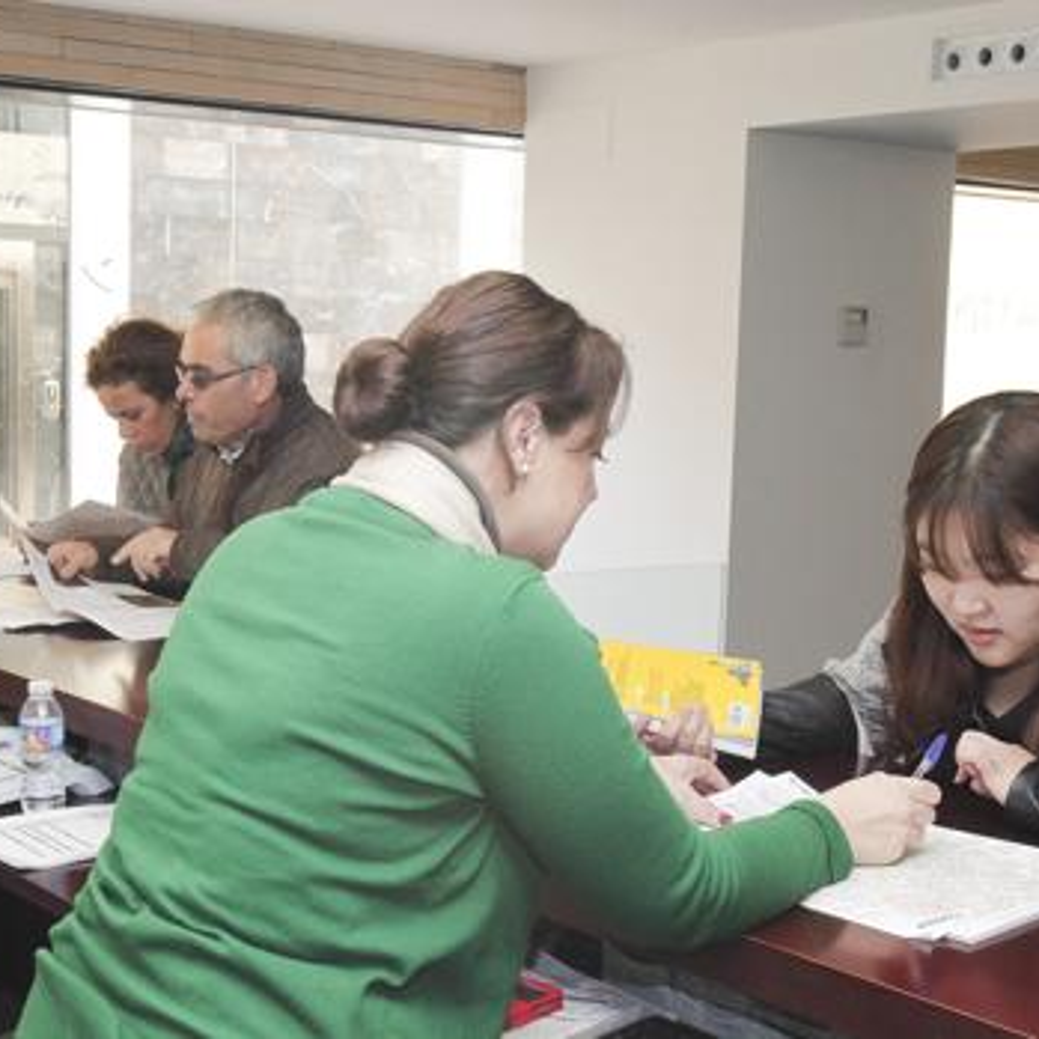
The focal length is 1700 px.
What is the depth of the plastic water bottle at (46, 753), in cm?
232.6
